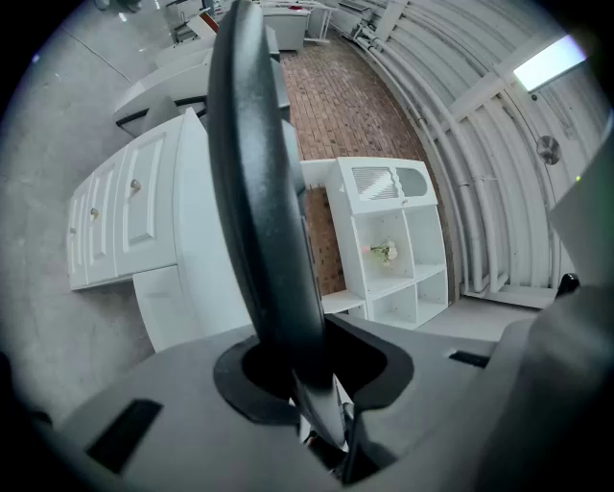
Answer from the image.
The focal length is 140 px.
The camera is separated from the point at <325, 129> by 104 cm.
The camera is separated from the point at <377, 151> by 110 cm.
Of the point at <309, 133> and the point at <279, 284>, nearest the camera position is the point at <279, 284>.
